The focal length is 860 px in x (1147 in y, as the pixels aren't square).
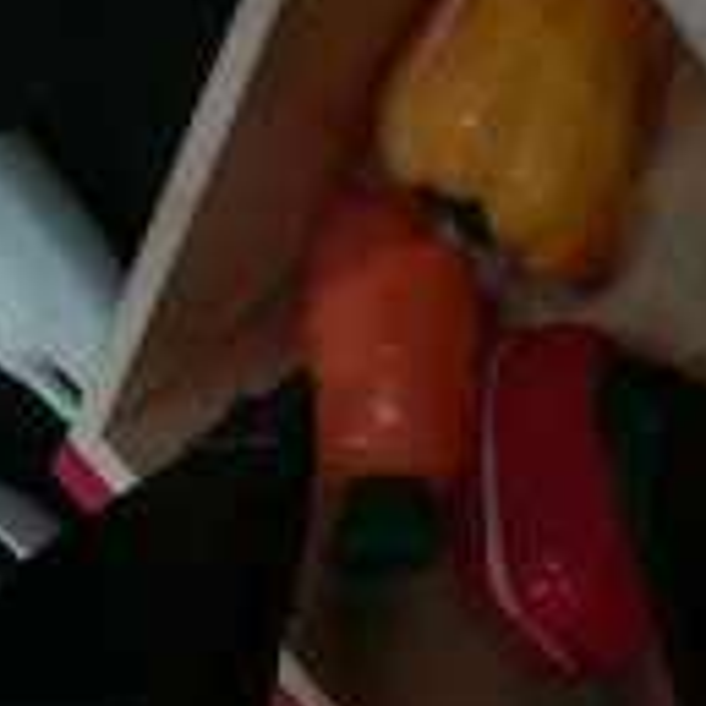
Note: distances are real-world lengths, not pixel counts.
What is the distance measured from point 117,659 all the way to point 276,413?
0.172 feet

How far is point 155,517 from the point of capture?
99mm

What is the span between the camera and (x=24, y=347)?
0.252 metres

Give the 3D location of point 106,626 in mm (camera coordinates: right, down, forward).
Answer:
(-22, 19, 81)

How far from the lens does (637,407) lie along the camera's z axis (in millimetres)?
124

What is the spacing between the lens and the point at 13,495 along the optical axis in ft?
0.878

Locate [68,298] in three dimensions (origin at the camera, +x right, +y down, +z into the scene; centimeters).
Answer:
(-7.8, -1.2, 24.3)

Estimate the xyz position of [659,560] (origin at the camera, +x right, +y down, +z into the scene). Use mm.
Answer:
(44, 22, 121)

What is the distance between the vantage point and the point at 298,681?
0.155 meters

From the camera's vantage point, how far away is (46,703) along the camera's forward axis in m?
0.074

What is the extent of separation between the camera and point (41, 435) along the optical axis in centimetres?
27.7

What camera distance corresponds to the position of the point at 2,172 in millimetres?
241

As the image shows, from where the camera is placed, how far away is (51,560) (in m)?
0.091

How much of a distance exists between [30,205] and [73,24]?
0.043 m

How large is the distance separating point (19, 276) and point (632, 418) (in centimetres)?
17.9
